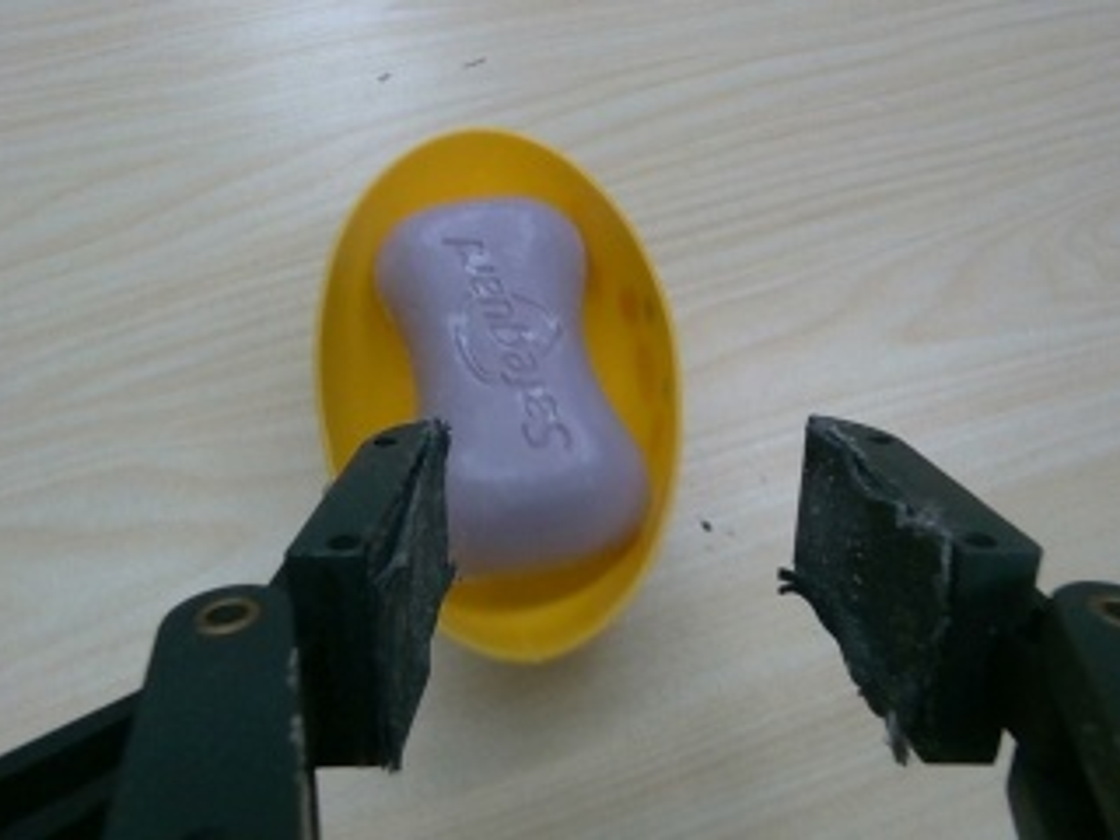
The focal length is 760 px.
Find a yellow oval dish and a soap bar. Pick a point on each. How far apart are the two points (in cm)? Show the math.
Yellow oval dish: pixel (523, 617), depth ≈ 15.0 cm
Soap bar: pixel (484, 260), depth ≈ 16.7 cm
Offset in the image plane ≈ 7.5 cm
Depth offset = 16.7 − 15.0 = 1.7 cm
Distance = √(offset in the image plane² + depth offset²) = √(7.5² + 1.7²) = 7.7 cm
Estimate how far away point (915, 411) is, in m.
0.22
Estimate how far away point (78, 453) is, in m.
0.21
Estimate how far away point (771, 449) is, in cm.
21.3
